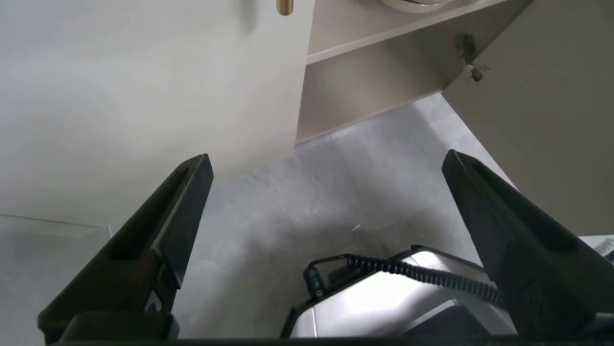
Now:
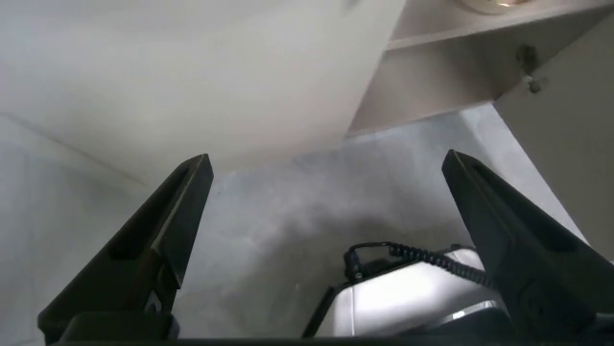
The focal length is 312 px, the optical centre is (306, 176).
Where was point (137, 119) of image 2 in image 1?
[42, 173]
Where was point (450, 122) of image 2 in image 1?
[404, 114]
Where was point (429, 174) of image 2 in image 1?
[389, 169]
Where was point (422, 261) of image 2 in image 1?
[380, 271]
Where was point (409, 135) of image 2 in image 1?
[364, 132]
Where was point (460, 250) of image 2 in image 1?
[419, 253]
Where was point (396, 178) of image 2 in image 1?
[356, 178]
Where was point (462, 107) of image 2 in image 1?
[414, 99]
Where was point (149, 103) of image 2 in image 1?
[47, 157]
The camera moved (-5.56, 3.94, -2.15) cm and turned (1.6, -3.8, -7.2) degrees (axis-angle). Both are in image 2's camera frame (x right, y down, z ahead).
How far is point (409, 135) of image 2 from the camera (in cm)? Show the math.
Match in image 1: (364, 132)
Lens distortion: small
Without the rotation = (364, 132) rotated by (-1.6, 3.8, 7.2) degrees = (390, 149)
Disparity in x = 390 - 409 = -19 px
Pixels from centre = 390 - 306 = 84 px
Depth = (focal length · move right - pixels from centre · move ahead) / disparity = (312 · (-5.56) - 84 · (-2.15)) / (-19) = (-1734.72 - (-180.6)) / (-19) = -1554.12 / (-19) = 81.8 cm
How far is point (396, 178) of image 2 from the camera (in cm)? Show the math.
Match in image 1: (356, 178)
Lens distortion: small
Without the rotation = (356, 178) rotated by (-1.6, 3.8, 7.2) degrees = (376, 194)
Disparity in x = 376 - 396 = -20 px
Pixels from centre = 376 - 306 = 70 px
Depth = (focal length · move right - pixels from centre · move ahead) / disparity = (312 · (-5.56) - 70 · (-2.15)) / (-20) = (-1734.72 - (-150.5)) / (-20) = -1584.22 / (-20) = 79.2 cm
